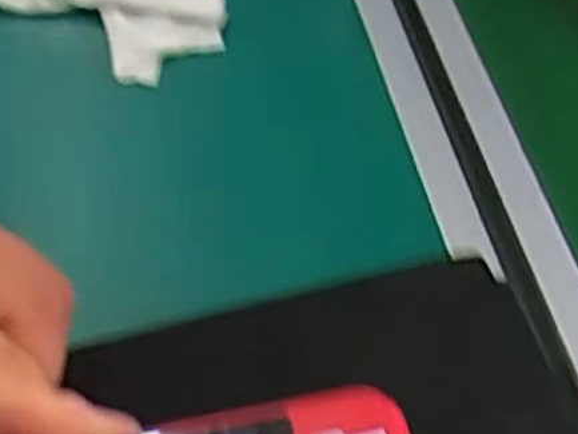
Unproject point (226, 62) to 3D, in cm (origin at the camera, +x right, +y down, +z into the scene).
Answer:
(-3.1, -7.7, 49.8)

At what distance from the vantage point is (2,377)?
206mm

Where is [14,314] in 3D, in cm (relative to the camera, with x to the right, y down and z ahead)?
(-6.0, 2.1, 21.7)

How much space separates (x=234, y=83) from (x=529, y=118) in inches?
6.41

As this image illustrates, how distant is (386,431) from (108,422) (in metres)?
0.06

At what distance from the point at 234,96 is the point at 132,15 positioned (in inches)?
4.64

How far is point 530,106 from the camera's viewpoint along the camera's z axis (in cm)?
54.2

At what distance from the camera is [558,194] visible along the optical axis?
1.841ft

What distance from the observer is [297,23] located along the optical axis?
48.4cm

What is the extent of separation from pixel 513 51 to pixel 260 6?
0.15 metres

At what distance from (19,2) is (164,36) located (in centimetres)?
6.4

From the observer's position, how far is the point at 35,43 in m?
0.44

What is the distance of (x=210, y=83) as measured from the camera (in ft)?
1.69

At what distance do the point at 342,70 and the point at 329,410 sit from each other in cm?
32.6

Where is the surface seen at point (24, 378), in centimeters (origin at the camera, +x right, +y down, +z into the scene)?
(-5.5, 3.4, 20.9)

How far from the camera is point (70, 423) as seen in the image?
0.694ft

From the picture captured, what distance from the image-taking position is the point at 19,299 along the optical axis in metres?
0.22

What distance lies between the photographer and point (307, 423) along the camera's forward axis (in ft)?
0.69
